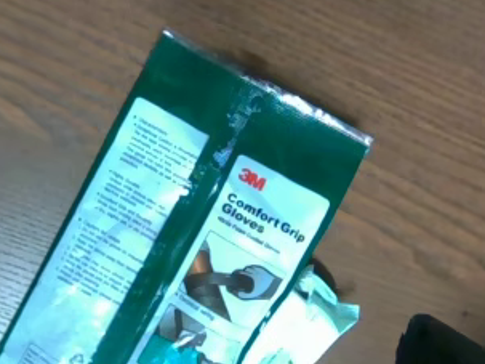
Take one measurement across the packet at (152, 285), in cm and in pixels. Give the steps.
True size ~ 12.9 cm
Edge pixels: (58, 235), (253, 339)
Size in pixels = sqrt((253 - 58)**2 + (339 - 235)**2) = 221 px
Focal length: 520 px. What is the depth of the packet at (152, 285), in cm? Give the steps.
Distance from the camera = focal length * true size / size in pixels = 520 * 12.9 / 221 = 30.4 cm
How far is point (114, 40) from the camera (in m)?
0.315
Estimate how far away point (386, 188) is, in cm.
33.2
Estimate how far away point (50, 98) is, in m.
0.314
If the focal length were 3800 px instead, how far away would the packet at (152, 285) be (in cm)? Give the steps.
Distance from the camera = focal length * true size / size in pixels = 3800 * 12.9 / 221 = 221.8 cm
